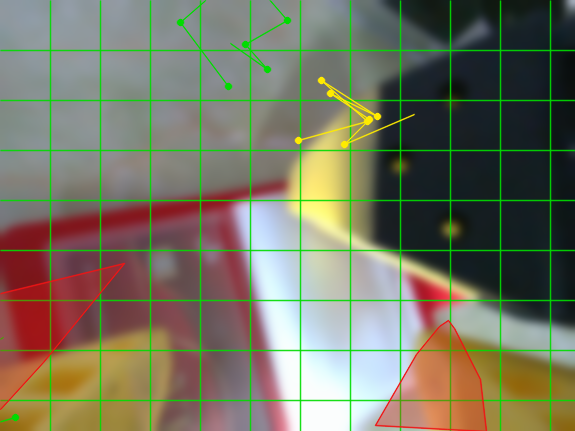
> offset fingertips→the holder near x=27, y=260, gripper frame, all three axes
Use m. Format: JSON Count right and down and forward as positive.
{"right_m": -0.083, "down_m": -0.006, "forward_m": 0.019}
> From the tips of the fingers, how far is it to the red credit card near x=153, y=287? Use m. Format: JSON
{"value_m": 0.054}
